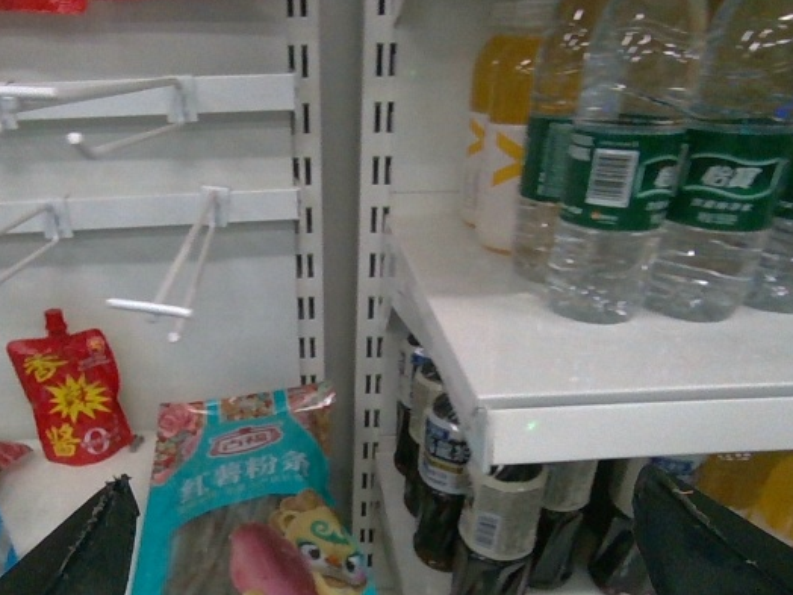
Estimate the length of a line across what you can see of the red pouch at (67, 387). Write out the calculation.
Actual size ≈ 9.1 cm
Edges: (31, 400), (117, 370)
Size in pixels = √((117 − 31)² + (400 − 370)²) = 91 px
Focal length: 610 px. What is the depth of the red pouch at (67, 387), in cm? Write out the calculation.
Depth = focal length × actual size ÷ size in pixels = 610 × 9.1 ÷ 91 = 61.0 cm
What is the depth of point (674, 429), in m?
0.319
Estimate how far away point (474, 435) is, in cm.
32.8
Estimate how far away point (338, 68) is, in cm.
57.4
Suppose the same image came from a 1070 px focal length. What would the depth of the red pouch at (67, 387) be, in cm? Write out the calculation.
Depth = focal length × actual size ÷ size in pixels = 1070 × 9.1 ÷ 91 = 107.0 cm
